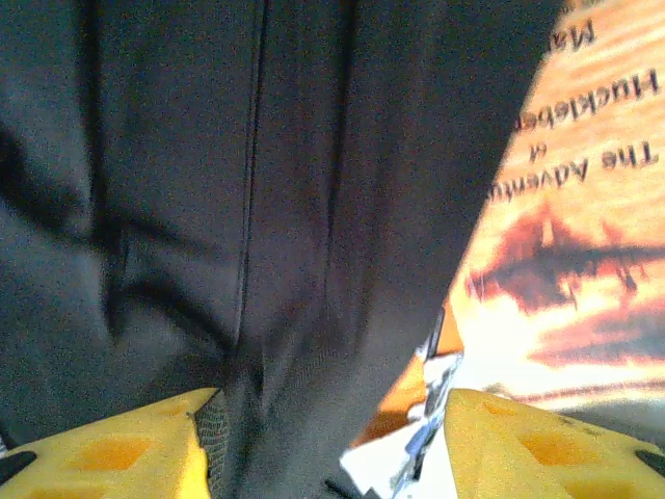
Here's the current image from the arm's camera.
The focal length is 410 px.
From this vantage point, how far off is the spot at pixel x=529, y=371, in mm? The spot at pixel x=529, y=371 has a depth from the camera of 195 millimeters.
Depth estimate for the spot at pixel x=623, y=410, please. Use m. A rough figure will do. The range from the camera to the spot at pixel x=623, y=410 is 0.21 meters.
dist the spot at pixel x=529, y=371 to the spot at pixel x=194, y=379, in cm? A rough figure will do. The Euclidean distance from the spot at pixel x=529, y=371 to the spot at pixel x=194, y=379 measures 20 centimeters.
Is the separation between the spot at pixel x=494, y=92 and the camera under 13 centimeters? no
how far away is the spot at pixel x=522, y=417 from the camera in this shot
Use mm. From the lens, the spot at pixel x=522, y=417 is about 74 millimeters away.
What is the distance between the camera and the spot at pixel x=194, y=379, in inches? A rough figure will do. The estimated depth of the spot at pixel x=194, y=379 from the camera is 11 inches.
